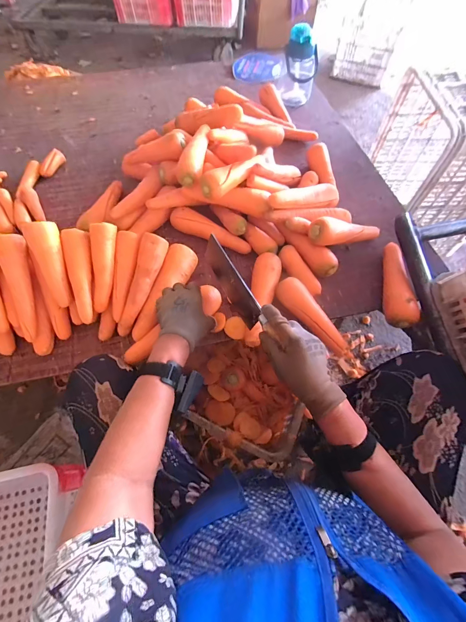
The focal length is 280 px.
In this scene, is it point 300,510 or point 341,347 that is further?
point 341,347

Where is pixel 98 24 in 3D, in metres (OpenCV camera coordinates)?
(-0.945, -2.013, 1.953)

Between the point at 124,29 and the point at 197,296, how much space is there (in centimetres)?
212.5

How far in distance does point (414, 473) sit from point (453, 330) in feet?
0.883

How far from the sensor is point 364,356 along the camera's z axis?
2.937ft

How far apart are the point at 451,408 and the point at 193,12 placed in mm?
2136

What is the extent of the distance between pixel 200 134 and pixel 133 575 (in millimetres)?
728

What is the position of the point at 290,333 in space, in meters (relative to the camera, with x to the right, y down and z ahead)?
(0.083, 0.032, 0.400)

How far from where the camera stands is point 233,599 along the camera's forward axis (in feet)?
0.691

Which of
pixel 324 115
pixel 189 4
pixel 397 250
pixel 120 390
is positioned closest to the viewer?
pixel 120 390

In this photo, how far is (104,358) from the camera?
480mm

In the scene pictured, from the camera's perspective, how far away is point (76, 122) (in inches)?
35.41

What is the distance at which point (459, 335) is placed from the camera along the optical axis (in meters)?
0.504

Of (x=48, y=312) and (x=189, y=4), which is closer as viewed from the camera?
(x=48, y=312)

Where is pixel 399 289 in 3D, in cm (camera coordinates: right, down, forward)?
(33.8, -4.4, 56.3)

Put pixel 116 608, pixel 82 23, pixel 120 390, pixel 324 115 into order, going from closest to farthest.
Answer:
1. pixel 116 608
2. pixel 120 390
3. pixel 324 115
4. pixel 82 23

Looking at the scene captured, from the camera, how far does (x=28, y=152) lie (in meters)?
0.831

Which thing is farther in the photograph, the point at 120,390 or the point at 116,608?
the point at 120,390

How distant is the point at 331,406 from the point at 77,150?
3.186 feet

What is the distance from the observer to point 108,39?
5.591 ft

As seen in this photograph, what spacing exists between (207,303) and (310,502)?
35.3 centimetres

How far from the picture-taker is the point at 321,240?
58.4 cm

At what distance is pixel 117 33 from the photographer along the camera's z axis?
5.555 ft
